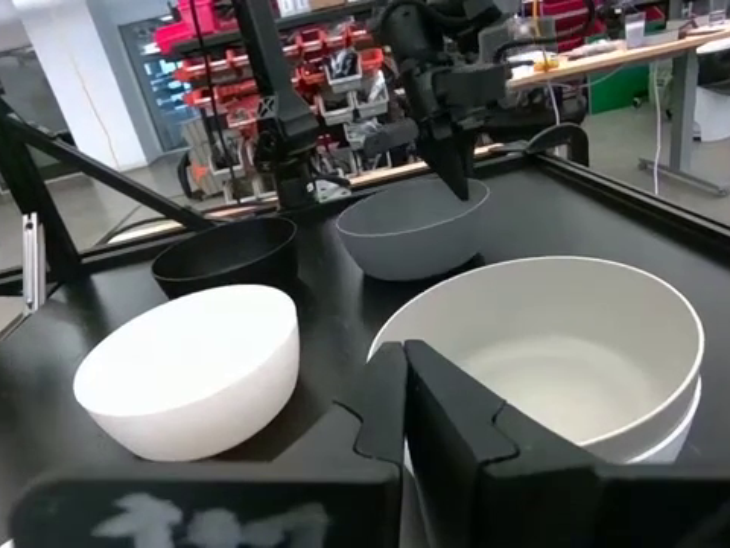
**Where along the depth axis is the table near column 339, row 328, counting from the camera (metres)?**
0.436 m

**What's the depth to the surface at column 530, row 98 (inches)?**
125.3 in

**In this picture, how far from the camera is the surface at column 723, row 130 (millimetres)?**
3323 mm

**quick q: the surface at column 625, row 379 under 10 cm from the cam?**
nope

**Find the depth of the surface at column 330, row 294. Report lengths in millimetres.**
498 mm

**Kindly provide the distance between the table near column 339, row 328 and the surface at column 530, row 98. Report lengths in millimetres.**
3176 mm

